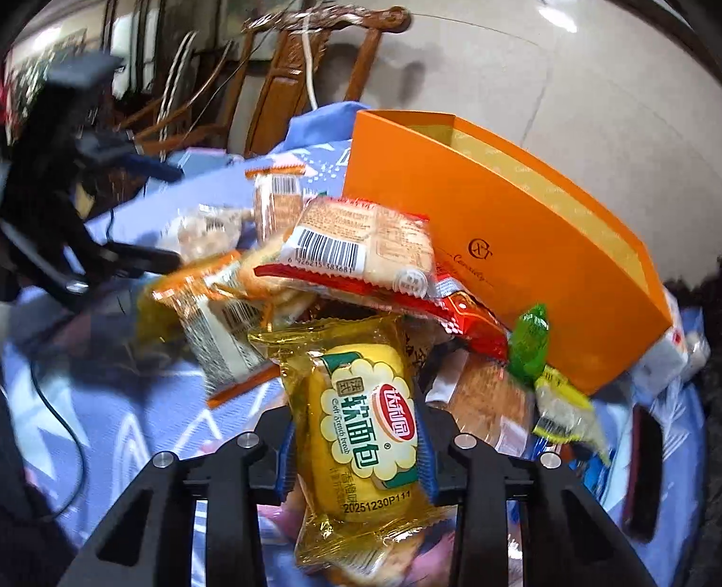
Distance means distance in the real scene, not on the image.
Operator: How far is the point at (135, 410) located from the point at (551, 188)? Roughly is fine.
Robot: ~50 centimetres
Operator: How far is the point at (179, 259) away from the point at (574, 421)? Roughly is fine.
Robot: That's roughly 28 centimetres.
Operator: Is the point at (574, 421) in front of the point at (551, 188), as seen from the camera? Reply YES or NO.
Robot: YES.
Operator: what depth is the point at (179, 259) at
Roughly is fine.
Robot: Roughly 15 centimetres.
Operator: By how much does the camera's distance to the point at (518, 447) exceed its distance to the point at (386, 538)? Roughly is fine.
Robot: Approximately 5 centimetres.
